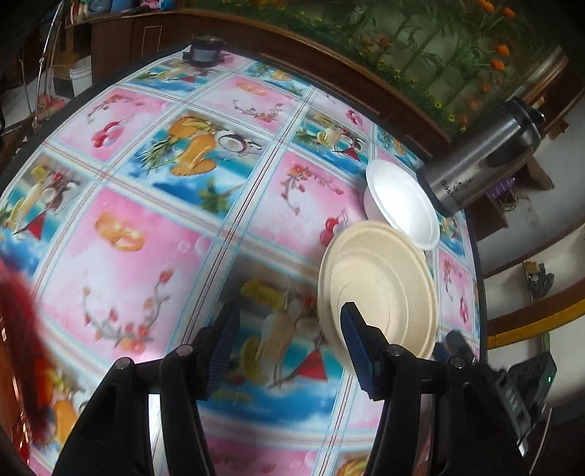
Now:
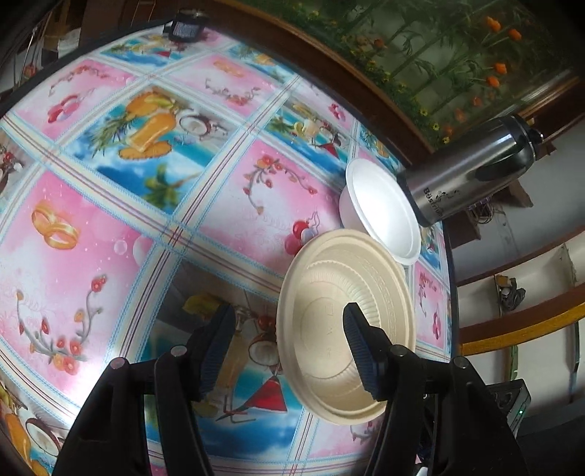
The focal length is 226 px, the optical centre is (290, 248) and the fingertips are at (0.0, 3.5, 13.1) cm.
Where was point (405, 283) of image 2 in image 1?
[426, 267]
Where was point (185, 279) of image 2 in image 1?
[241, 269]
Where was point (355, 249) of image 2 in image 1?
[379, 237]
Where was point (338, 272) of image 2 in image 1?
[366, 258]
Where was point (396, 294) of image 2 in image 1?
[419, 277]
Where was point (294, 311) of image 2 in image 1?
[331, 293]
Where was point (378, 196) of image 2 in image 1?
[398, 192]
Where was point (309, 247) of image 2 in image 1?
[338, 239]
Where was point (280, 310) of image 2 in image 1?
[320, 292]
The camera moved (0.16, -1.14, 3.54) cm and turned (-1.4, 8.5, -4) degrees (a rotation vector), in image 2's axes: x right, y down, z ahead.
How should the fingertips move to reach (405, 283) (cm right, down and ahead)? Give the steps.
In image 1: (426, 267)
Lens distortion: too large to triangulate
Depth by eye ≈ 18.8 cm
Right of the camera ≈ 10.6 cm
Down from the camera ≈ 3.2 cm
Offset = (right, down, depth) − fingertips = (10.6, 3.2, 18.8) − (0.0, 3.5, 13.1) = (10.6, -0.3, 5.7) cm
Between the fingers? no
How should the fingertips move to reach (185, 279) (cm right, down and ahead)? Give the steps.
In image 1: (241, 269)
Lens distortion: too large to triangulate
Depth by eye ≈ 13.4 cm
Right of the camera ≈ -6.8 cm
Down from the camera ≈ 2.0 cm
Offset = (right, down, depth) − fingertips = (-6.8, 2.0, 13.4) − (0.0, 3.5, 13.1) = (-6.8, -1.5, 0.3) cm
Between the fingers? no
